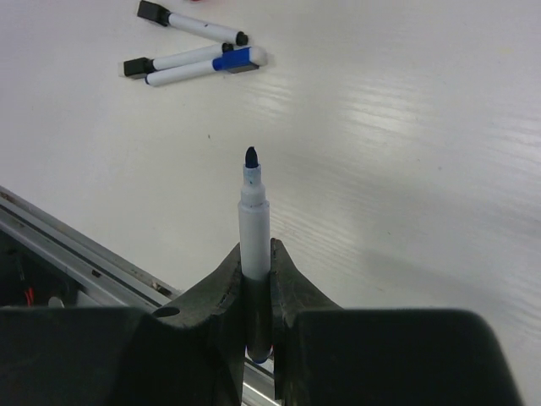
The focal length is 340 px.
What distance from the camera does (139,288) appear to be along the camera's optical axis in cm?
30.9

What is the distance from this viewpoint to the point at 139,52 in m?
0.28

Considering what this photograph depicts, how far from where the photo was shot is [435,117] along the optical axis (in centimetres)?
18.5

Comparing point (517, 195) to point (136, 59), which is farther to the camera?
point (136, 59)

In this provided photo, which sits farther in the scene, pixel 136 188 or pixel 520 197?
pixel 136 188

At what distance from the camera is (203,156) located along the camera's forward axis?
0.26 m

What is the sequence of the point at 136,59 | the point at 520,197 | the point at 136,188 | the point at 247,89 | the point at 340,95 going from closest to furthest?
1. the point at 520,197
2. the point at 340,95
3. the point at 247,89
4. the point at 136,59
5. the point at 136,188

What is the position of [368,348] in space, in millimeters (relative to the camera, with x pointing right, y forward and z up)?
(9, 31, -13)

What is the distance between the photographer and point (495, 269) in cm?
17.9

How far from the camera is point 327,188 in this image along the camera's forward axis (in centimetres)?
21.8

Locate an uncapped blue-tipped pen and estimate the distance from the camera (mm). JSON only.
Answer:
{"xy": [253, 216], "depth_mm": 94}

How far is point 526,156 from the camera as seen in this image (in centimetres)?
16.8

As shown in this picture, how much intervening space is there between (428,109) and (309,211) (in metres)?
0.09

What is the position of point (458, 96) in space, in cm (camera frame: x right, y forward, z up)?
(10.1, 17.9, 5.9)

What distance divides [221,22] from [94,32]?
14.5 cm

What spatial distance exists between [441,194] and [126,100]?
10.41 inches

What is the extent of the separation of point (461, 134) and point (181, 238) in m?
0.21

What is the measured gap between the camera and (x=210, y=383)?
6.0 cm
